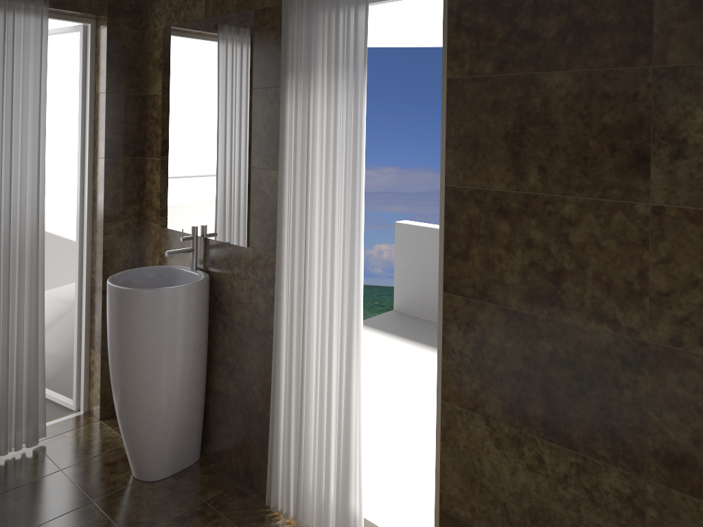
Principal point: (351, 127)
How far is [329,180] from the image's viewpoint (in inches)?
90.6

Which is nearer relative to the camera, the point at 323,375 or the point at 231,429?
the point at 323,375

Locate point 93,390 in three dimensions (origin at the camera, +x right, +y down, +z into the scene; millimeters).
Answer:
(-1432, 1461, 3286)

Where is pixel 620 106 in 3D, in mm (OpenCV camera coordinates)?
(724, -55, 1594)

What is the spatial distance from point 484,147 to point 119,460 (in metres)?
2.38

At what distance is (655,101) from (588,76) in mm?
189

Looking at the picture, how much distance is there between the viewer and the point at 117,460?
285 centimetres

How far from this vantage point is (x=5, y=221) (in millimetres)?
2838

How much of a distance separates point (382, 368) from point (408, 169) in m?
12.6

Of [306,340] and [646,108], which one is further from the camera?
[306,340]

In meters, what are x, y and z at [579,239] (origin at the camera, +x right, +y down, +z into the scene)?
(0.64, 0.32, 1.66)

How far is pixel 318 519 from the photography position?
2.28 metres

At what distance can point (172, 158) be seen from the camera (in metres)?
3.12

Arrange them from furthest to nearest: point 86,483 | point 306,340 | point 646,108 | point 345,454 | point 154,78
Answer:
point 154,78 → point 86,483 → point 306,340 → point 345,454 → point 646,108

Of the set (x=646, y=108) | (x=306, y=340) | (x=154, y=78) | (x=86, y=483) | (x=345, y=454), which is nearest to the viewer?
(x=646, y=108)

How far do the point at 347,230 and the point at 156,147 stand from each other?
1483mm

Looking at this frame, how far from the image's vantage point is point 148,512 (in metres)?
2.46

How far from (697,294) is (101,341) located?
9.61 feet

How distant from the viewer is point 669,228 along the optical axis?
1509 mm

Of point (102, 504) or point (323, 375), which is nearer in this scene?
point (323, 375)

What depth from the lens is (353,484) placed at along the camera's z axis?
7.21 feet

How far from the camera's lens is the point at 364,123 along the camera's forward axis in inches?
86.3

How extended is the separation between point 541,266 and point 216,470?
1.98 m
